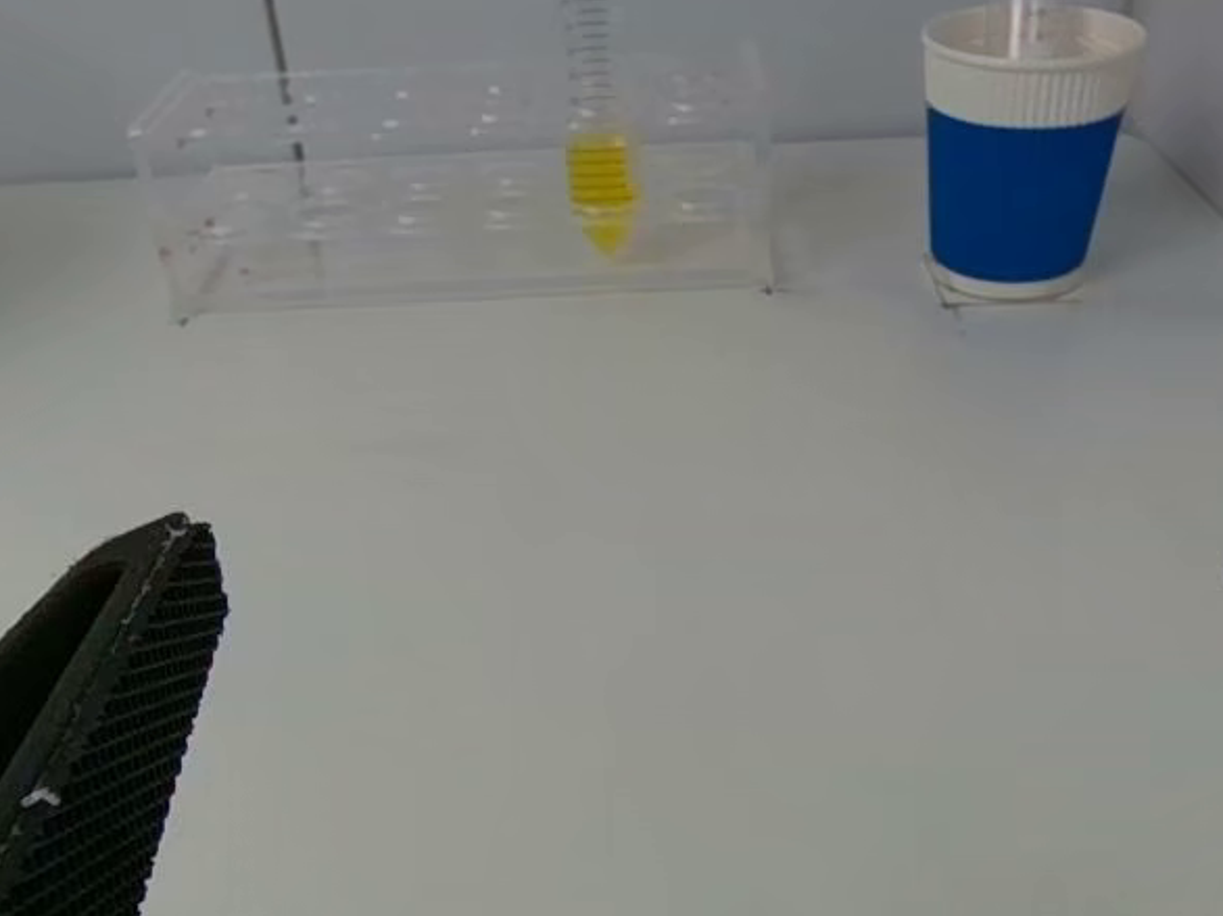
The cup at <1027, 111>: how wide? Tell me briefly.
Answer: Best guess: 6.3 centimetres.
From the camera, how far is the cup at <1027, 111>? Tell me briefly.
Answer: It's roughly 46.0 centimetres from the lens.
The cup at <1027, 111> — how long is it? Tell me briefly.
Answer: It's about 10.1 centimetres long.
